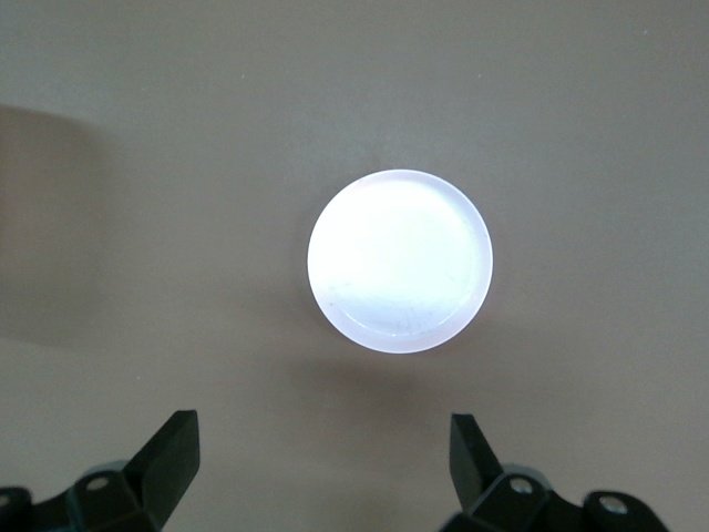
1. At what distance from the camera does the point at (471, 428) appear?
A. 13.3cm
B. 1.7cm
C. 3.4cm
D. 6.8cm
A.
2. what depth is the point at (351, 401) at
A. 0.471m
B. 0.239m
A.
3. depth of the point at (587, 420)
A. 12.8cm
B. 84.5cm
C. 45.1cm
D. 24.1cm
C.
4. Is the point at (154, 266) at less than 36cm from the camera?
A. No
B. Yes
A.
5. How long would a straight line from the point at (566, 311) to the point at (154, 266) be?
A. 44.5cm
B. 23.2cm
A.
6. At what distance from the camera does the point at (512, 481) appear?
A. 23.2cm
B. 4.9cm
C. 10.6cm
C.
